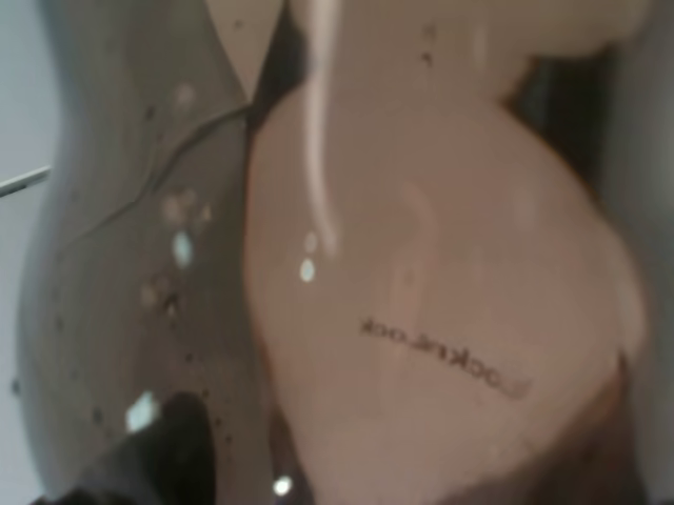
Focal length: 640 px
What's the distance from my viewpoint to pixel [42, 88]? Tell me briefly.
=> The z-distance from the camera to pixel [42, 88] is 43.1 cm.
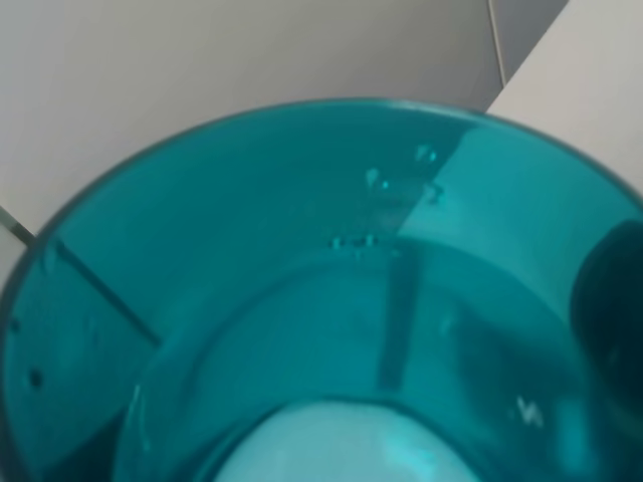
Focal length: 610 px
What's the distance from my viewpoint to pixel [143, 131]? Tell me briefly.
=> The z-distance from the camera to pixel [143, 131] is 38.7 cm.
